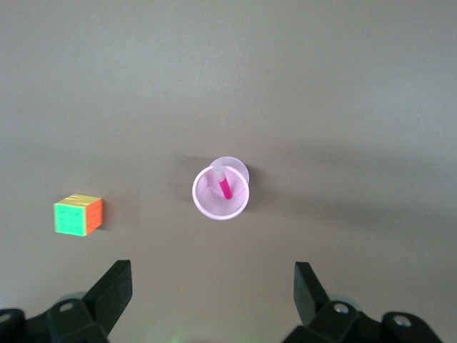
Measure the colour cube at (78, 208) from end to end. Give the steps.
Real size ≈ 8.3 cm
Edge pixels: (78, 194), (78, 235)
Apparent size = 235 − 194 = 41 px
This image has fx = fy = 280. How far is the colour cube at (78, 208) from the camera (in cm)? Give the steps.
Distance from the camera = focal length × real size ÷ apparent size = 280 × 8.3 ÷ 41 = 56.7 cm
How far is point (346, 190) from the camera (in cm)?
50.9
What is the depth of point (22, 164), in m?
0.565
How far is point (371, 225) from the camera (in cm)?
52.0
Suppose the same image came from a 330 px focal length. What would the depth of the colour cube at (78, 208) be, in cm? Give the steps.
Distance from the camera = focal length × real size ÷ apparent size = 330 × 8.3 ÷ 41 = 66.8 cm
